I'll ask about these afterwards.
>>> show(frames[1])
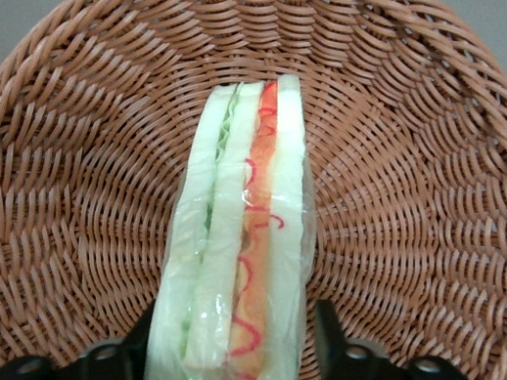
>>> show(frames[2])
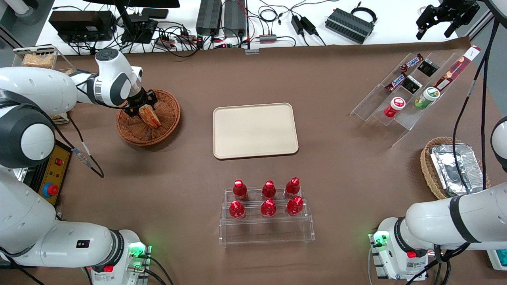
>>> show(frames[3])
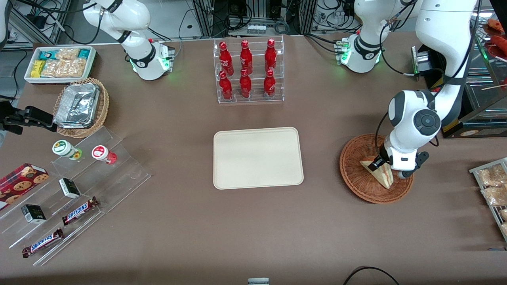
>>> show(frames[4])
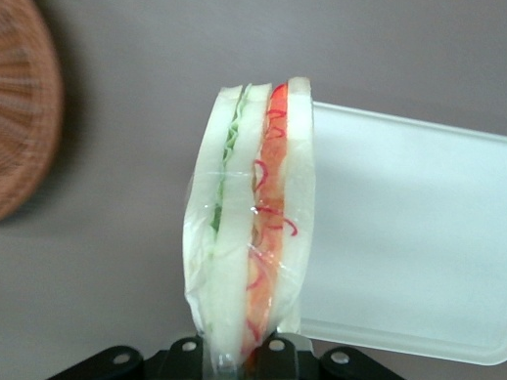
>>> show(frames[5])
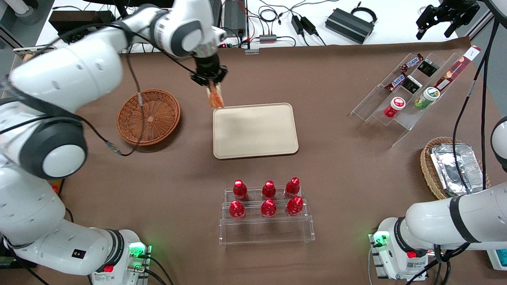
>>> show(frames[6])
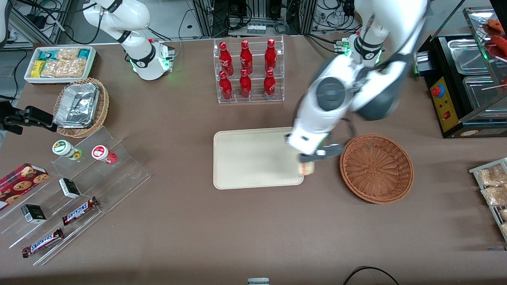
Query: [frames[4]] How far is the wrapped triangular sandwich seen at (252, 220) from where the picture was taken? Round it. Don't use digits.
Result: thirteen centimetres
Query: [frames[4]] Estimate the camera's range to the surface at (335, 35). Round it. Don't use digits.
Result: thirty-six centimetres
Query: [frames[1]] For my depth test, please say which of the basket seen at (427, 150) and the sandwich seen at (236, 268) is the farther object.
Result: the basket
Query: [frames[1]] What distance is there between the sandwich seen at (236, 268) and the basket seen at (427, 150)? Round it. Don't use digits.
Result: fourteen centimetres
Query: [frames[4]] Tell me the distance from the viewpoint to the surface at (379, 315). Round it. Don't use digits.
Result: forty-three centimetres
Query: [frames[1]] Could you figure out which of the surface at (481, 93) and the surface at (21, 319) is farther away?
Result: the surface at (21, 319)
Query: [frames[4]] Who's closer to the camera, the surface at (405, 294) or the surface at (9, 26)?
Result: the surface at (9, 26)
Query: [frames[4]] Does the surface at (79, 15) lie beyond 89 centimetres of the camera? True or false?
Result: false
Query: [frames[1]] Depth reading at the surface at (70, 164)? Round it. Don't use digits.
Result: twenty-two centimetres
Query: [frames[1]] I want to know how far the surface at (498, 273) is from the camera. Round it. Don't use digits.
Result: eighteen centimetres
